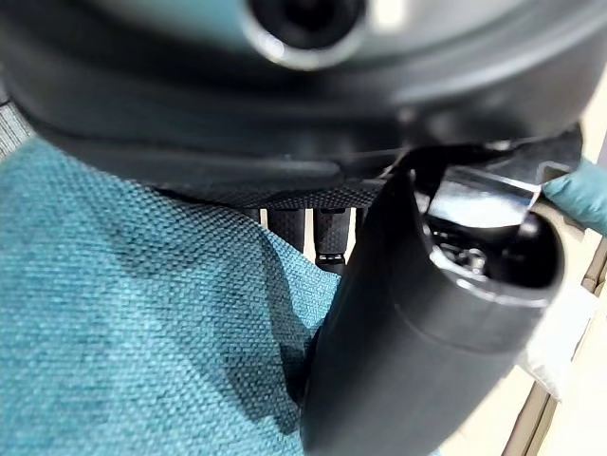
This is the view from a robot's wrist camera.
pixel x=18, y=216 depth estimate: 6.5 cm
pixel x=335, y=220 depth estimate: 13.2 cm
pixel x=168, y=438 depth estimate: 6.1 cm
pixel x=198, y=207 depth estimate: 7.6 cm
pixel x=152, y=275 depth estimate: 7.0 cm
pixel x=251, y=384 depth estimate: 7.4 cm
